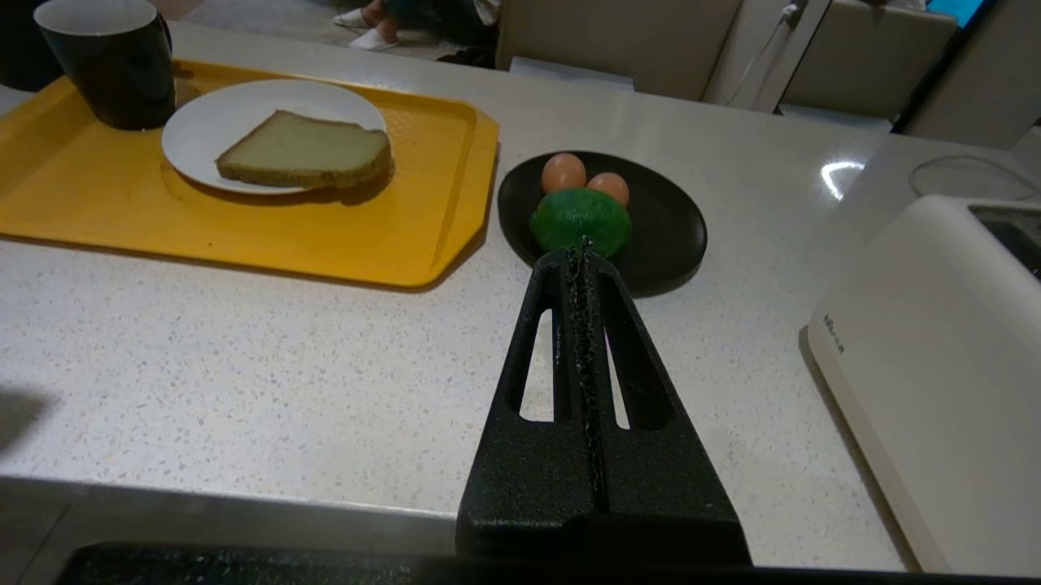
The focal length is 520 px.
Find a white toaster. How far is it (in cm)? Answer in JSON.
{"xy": [923, 331], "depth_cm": 31.7}
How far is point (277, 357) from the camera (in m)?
0.37
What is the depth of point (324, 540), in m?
0.31
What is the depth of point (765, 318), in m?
0.46
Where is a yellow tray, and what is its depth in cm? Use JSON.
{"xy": [95, 192], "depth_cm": 44.9}
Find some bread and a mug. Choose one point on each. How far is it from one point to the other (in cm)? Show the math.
Bread: at (302, 151), depth: about 48.8 cm
Mug: at (106, 35), depth: about 44.2 cm
Offset in the image plane: about 17.2 cm
Depth offset = 48.8 - 44.2 = 4.6 cm
Total distance = sqrt(offset in the image plane^2 + depth offset^2) = sqrt(17.2^2 + 4.6^2) = 17.8 cm
